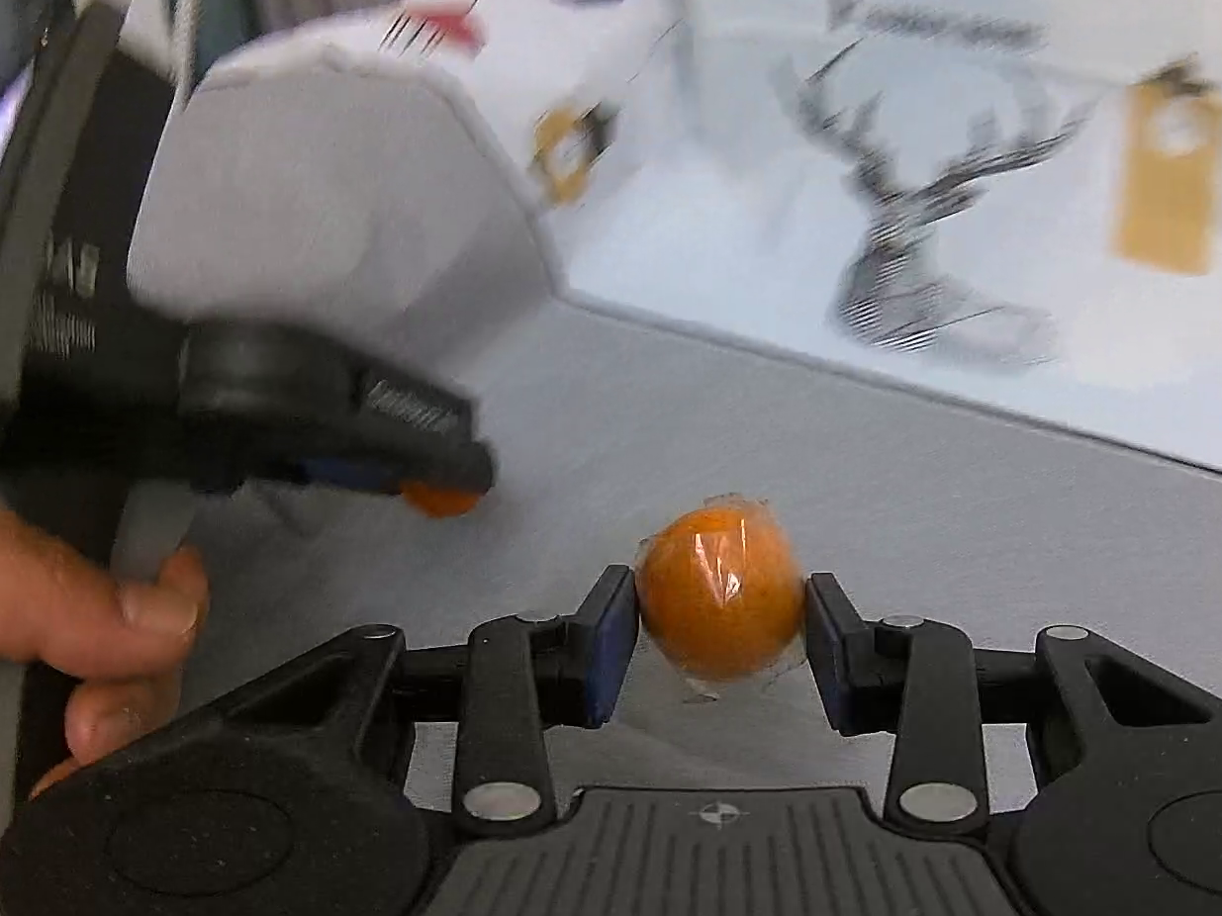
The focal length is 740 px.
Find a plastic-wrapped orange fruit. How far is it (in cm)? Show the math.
Pixel: (721, 592)
Edge pixels: (685, 513), (757, 674)
Apparent size = √((757 − 685)² + (674 − 513)²) = 176 px
True size ≈ 3.4 cm
Distance from the camera = focal length × true size ÷ apparent size = 740 × 3.4 ÷ 176 = 14.3 cm
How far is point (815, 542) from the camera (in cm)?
30.3
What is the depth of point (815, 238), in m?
0.441
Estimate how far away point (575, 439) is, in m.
0.353
